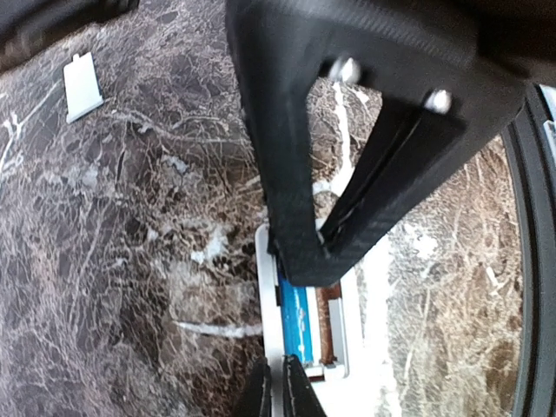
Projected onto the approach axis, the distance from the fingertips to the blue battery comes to 17 millimeters.
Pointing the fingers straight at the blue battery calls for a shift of 6 millimeters to the right and 14 millimeters up.
